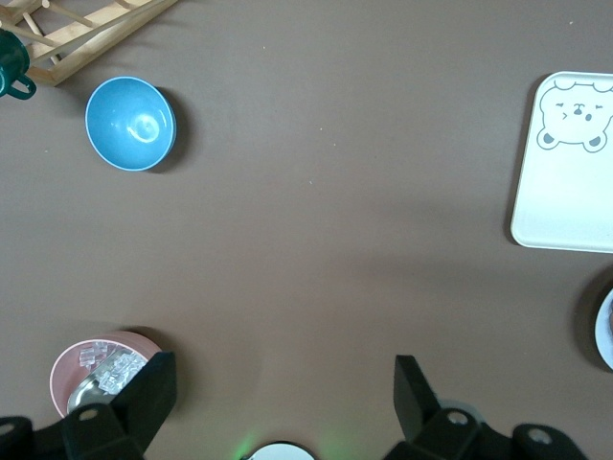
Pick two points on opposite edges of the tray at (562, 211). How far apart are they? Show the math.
True size ≈ 27.2 cm
Opposite edges: (562, 72), (562, 248)
Size in the image = 248 − 72 = 176 px
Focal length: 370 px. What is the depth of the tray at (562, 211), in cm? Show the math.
Depth = focal length × true size ÷ size in the image = 370 × 27.2 ÷ 176 = 57.2 cm
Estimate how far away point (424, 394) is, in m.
0.118
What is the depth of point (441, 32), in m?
0.548
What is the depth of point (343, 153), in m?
0.593
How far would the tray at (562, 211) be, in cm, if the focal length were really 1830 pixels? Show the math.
Depth = focal length × true size ÷ size in the image = 1830 × 27.2 ÷ 176 = 282.8 cm
